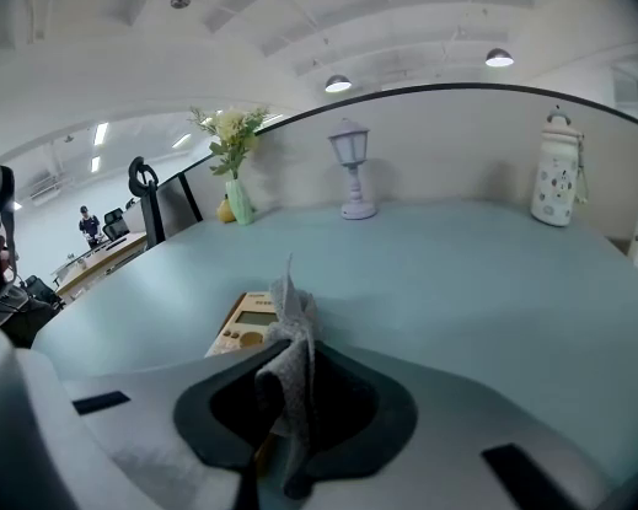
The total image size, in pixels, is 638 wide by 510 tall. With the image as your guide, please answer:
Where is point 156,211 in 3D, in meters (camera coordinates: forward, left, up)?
(0.602, 0.675, 0.176)

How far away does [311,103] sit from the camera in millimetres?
4305

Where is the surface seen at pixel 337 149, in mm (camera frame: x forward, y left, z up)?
(302, -35, 187)

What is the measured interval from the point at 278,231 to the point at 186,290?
0.211 metres

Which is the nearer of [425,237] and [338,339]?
[338,339]

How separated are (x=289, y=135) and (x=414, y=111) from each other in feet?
1.007

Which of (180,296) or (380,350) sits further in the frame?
(180,296)

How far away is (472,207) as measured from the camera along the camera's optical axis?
304 mm

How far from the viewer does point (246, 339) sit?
0.446 feet

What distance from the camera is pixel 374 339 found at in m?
0.137

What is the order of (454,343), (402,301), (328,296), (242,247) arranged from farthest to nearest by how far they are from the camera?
(242,247) > (328,296) > (402,301) > (454,343)

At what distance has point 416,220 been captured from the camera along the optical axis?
0.988 feet

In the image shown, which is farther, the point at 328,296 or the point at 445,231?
the point at 445,231

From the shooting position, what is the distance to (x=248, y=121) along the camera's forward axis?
34.4cm

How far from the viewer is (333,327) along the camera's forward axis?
15.5 cm

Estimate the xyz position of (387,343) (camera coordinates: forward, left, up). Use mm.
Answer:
(132, -53, -67)

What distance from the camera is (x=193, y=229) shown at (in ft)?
2.030

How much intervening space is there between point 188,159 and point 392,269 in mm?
7038

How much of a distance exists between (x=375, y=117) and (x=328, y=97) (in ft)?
20.763

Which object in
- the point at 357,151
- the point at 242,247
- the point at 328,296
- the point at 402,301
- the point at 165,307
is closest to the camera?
the point at 402,301

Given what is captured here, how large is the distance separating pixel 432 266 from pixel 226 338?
220 millimetres

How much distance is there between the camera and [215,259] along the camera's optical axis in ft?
1.065

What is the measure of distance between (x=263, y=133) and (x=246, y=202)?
20.9cm
